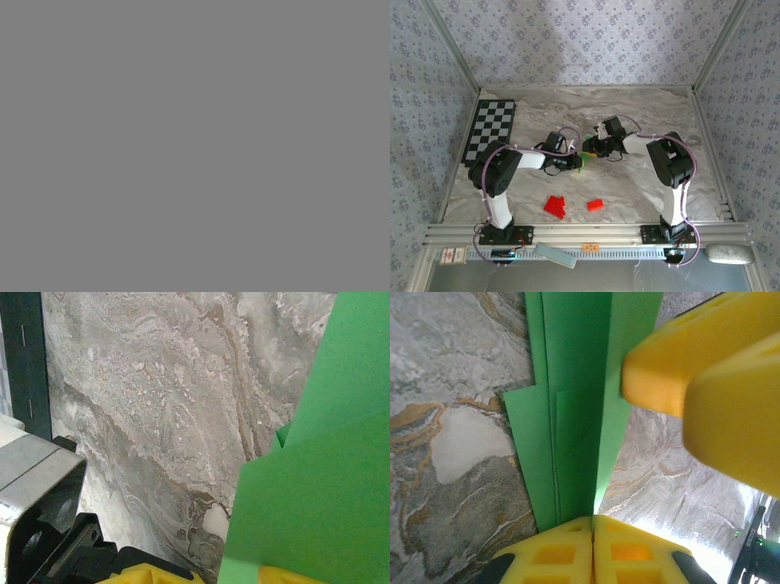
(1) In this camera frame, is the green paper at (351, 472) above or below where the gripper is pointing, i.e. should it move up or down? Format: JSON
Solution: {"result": "up"}
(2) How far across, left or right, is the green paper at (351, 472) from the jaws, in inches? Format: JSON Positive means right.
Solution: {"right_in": 1.3}
